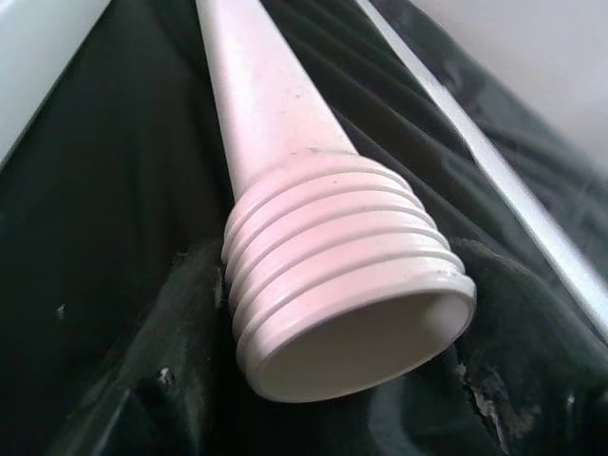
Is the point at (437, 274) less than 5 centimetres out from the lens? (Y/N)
N
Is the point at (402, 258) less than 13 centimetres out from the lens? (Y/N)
Y
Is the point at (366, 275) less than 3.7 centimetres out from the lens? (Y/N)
N
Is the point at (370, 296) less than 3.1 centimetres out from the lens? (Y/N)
N
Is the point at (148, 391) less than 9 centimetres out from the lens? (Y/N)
Y
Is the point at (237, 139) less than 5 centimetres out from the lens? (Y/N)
N
